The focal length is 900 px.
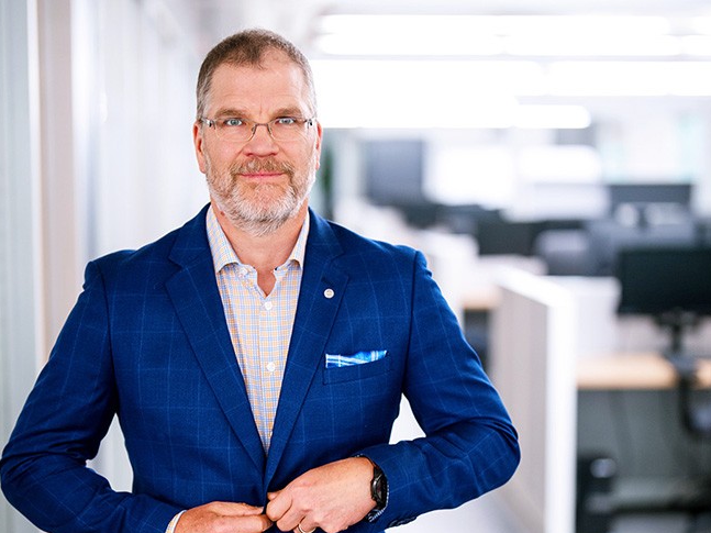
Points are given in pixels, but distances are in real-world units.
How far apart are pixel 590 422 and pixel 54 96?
3.15m

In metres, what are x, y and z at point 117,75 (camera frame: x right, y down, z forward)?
(-0.87, -0.70, 3.31)

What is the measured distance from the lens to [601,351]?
4.33 meters

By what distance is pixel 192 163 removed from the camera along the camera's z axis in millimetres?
6822

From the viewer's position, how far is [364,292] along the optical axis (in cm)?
137

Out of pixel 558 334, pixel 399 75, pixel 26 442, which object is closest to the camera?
pixel 26 442

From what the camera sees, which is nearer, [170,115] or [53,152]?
[53,152]

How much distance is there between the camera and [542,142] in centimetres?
1756

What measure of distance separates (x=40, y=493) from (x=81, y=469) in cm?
6

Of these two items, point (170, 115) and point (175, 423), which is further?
point (170, 115)

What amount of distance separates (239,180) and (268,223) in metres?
0.08

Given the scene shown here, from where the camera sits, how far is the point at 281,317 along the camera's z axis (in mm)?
1369

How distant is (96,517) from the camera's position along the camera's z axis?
1.24 m

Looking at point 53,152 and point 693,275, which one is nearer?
point 53,152

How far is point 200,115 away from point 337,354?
0.41 meters

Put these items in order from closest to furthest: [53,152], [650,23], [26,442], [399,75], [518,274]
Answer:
[26,442], [53,152], [518,274], [650,23], [399,75]

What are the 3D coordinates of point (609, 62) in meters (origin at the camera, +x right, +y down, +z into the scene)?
(1.91, -1.54, 6.79)

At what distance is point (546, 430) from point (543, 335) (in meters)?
0.38

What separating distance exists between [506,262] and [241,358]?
5.11 meters

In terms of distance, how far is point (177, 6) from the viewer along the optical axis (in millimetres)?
5010

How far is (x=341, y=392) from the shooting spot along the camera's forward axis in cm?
132

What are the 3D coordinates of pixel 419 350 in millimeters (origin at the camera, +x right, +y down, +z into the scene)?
(96, 126, 1361)

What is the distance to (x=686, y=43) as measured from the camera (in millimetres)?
6102
